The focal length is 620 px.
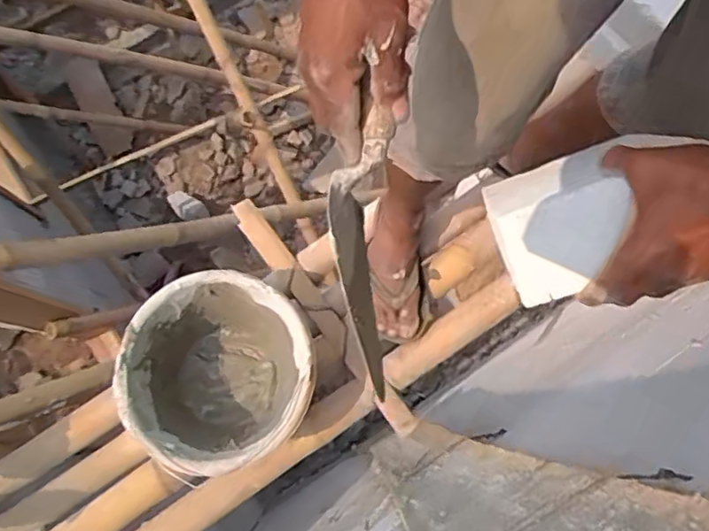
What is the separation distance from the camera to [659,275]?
0.425 metres

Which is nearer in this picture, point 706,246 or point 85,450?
point 706,246

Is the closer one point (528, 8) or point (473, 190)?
point (528, 8)

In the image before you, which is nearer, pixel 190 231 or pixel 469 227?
pixel 469 227

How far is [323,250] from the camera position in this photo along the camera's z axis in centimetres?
104.9

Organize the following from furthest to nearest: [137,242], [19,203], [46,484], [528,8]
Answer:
[19,203], [137,242], [46,484], [528,8]

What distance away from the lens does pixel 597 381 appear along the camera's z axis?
3.341ft

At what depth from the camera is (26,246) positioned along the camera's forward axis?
130.5cm

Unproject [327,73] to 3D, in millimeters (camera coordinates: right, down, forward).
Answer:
(-16, -116, 372)

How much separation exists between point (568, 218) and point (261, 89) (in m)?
2.544

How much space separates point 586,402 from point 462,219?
14.13 inches

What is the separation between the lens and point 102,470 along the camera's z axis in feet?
3.095

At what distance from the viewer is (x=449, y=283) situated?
1.048m

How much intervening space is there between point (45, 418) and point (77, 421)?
0.212 meters

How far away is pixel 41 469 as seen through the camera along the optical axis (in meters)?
0.951

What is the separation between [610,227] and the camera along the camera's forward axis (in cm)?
46.3

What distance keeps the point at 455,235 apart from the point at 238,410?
18.39 inches

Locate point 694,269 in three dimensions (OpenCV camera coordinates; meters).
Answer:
(0.226, 0.003, 0.421)

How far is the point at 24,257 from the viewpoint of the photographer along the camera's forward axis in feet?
4.302

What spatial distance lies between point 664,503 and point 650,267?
148 millimetres

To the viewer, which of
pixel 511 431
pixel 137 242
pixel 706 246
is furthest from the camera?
pixel 137 242

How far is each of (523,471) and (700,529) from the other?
1.132 ft

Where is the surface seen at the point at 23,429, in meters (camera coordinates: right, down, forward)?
(-0.590, 0.293, 1.081)
